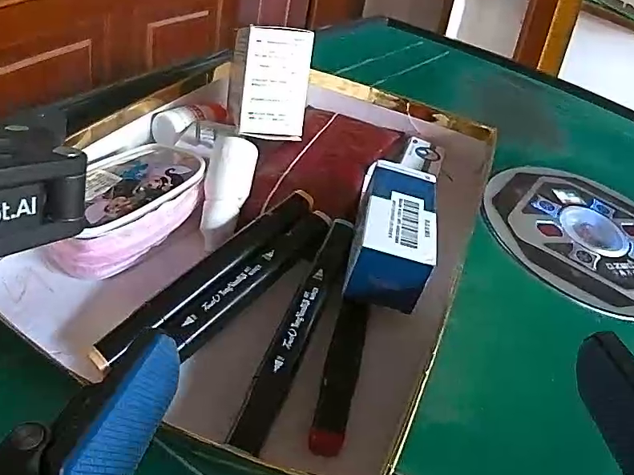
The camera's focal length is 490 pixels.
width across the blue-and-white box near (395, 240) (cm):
4
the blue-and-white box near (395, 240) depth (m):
0.22
